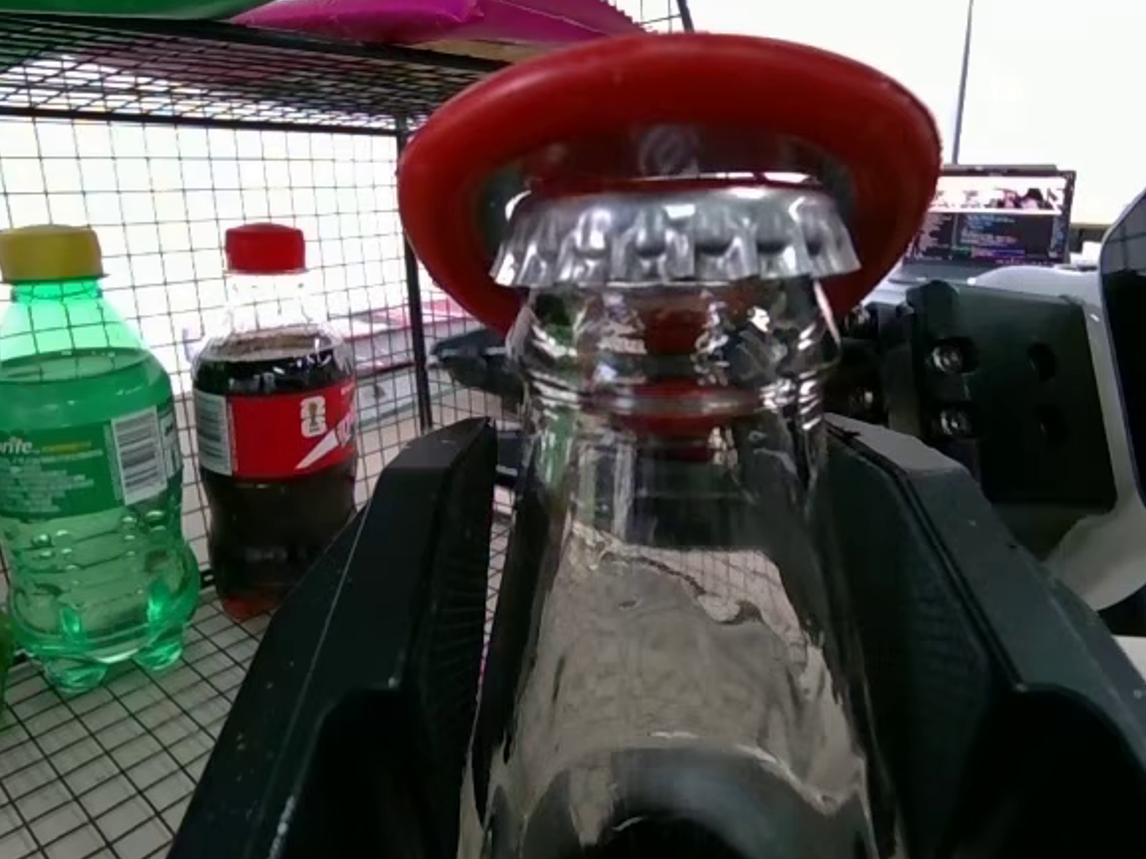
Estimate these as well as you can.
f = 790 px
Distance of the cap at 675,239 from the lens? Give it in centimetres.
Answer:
6.6cm
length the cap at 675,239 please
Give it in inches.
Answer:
1.2in
